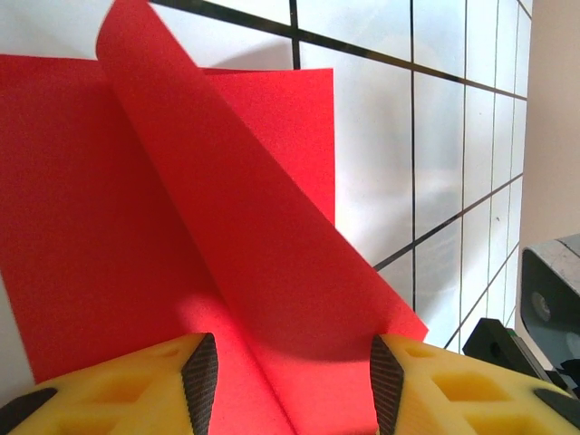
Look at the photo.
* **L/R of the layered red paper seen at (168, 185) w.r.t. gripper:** Left.
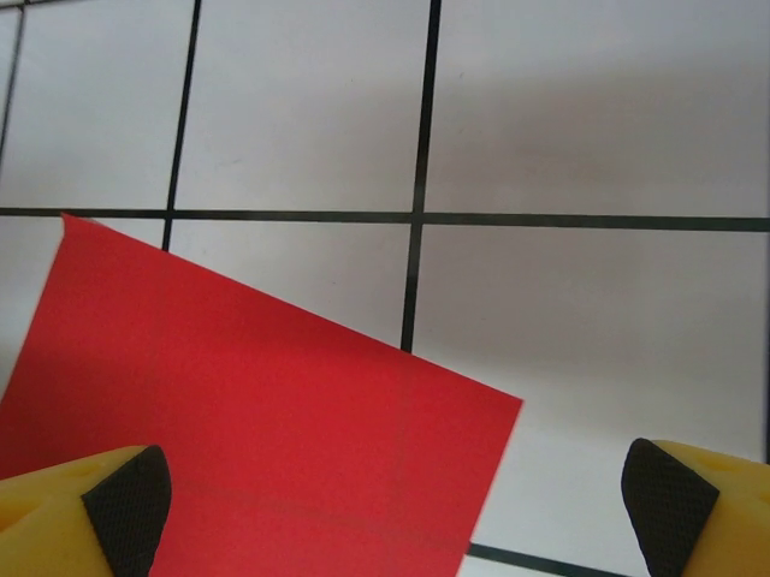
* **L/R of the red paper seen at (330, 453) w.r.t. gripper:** Left.
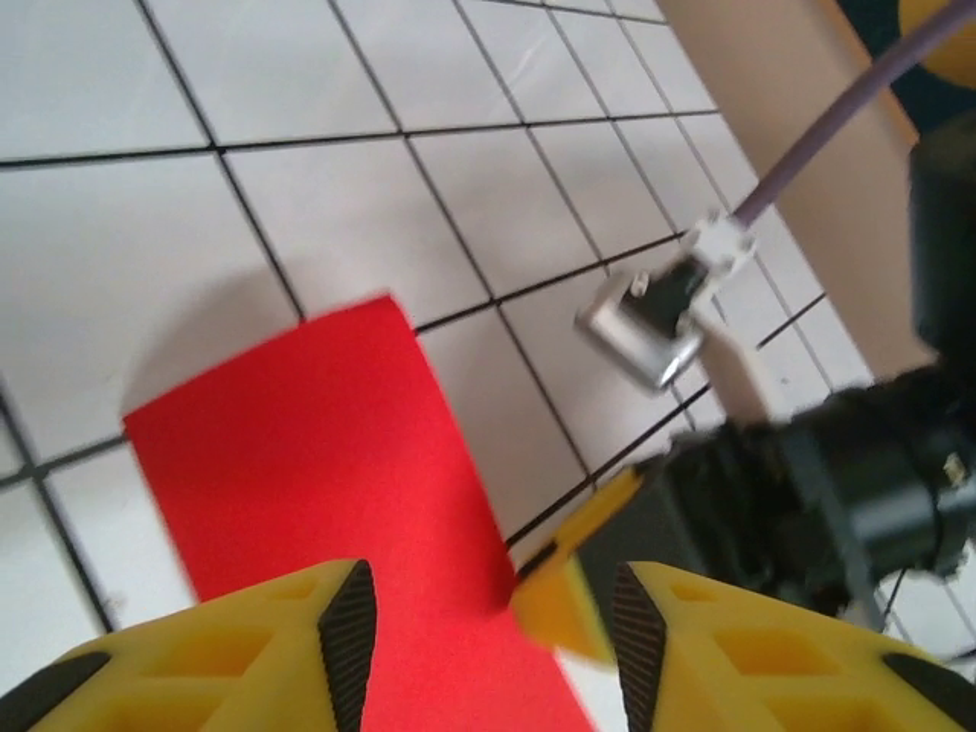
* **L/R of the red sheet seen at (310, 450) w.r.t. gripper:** Left.
